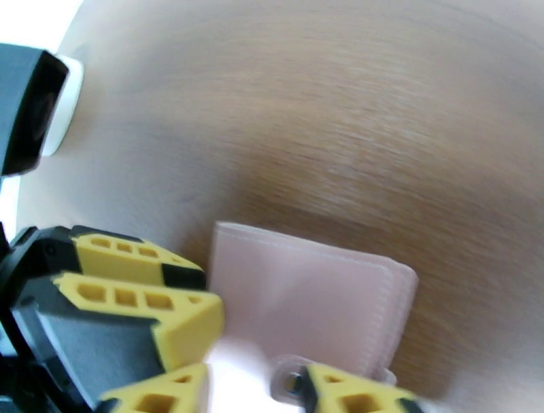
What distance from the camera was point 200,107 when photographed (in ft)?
0.439

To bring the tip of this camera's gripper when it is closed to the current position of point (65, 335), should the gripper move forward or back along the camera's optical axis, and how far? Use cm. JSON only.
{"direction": "back", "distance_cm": 3.4}

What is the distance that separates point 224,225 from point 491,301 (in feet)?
0.383

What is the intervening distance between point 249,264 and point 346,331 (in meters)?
0.047

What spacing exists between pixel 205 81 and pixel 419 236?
0.406 feet

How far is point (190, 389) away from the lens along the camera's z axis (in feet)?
0.221

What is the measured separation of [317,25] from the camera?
105 millimetres

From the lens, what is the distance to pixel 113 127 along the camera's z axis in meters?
0.171

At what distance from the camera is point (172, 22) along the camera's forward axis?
148mm

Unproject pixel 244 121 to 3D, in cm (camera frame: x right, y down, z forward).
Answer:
(-1.1, -4.6, 12.2)

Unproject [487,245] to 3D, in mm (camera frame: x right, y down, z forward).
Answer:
(79, 7, 79)

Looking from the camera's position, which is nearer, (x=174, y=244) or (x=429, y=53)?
(x=429, y=53)

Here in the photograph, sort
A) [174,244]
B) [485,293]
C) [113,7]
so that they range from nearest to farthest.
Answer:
[485,293], [174,244], [113,7]

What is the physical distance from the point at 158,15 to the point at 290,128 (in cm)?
15.4

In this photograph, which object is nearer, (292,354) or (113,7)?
(292,354)

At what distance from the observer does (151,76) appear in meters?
0.153

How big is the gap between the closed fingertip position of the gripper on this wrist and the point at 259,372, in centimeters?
2.9

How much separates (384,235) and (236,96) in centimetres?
8.9

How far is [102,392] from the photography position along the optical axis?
63mm

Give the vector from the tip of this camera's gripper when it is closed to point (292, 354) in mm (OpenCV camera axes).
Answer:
(7, 3, 16)

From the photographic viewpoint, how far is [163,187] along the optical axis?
0.145 metres

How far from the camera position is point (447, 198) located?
8.6 centimetres

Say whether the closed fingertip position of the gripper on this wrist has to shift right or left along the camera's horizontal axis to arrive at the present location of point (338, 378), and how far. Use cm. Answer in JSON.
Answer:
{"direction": "right", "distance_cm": 1.9}

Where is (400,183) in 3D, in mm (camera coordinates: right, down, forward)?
(47, -15, 94)

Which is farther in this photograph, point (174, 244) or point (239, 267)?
point (174, 244)

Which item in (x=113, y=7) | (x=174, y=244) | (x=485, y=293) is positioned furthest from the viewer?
(x=113, y=7)

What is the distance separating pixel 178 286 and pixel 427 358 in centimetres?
10.7
